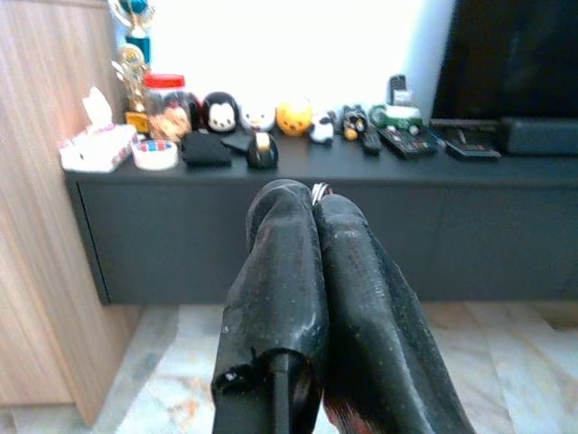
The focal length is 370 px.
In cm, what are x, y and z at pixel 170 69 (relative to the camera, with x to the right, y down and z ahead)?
(-32.7, -39.8, 103.3)

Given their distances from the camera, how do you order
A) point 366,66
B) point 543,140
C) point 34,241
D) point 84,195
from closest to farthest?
point 34,241, point 84,195, point 543,140, point 366,66

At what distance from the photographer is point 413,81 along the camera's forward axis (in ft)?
3.546

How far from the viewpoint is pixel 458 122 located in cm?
97.8

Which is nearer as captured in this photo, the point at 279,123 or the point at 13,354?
the point at 13,354

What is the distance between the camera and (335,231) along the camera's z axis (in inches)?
2.78

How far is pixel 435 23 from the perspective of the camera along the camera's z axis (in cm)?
100.6

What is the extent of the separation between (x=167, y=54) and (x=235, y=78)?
19.6cm

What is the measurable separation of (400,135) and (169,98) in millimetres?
610

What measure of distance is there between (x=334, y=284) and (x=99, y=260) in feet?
2.888

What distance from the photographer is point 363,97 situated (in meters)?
1.094

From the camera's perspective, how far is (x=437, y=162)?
2.783ft

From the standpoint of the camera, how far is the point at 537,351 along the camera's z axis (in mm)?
1040

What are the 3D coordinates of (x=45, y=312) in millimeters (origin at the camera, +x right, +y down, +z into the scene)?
(-447, 194, 673)

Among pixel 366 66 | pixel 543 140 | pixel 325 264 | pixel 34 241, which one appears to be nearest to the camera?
pixel 325 264

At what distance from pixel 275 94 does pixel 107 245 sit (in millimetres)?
622

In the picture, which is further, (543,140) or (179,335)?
(179,335)

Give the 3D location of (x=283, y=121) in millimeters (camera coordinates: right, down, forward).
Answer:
(-5, -242, 1005)

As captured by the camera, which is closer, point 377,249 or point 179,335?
point 377,249

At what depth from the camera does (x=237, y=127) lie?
3.350 ft

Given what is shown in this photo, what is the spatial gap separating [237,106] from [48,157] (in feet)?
1.681

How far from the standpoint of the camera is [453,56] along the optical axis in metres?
0.906

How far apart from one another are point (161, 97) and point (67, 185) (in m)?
0.299
